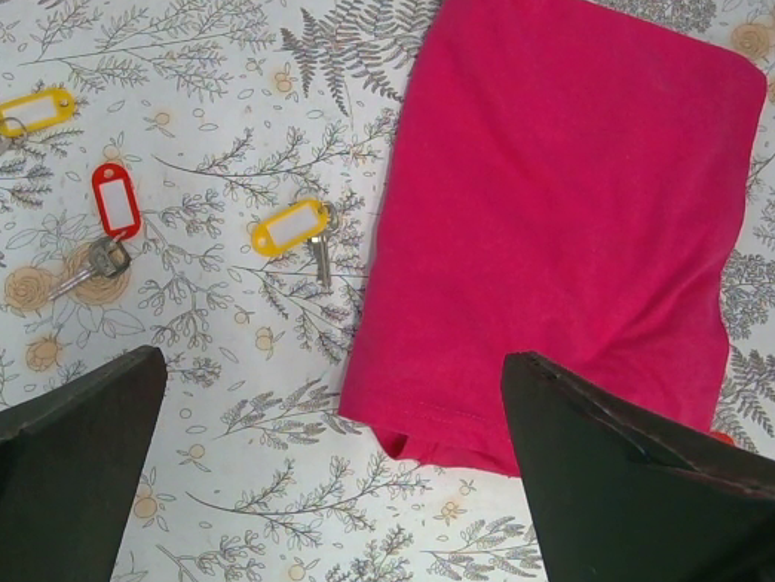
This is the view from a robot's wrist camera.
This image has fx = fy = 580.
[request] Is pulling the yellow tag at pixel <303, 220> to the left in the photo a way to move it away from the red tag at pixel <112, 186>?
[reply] No.
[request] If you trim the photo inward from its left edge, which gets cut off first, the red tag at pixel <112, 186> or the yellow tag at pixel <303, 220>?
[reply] The red tag.
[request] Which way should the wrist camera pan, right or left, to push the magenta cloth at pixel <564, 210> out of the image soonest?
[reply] Left.
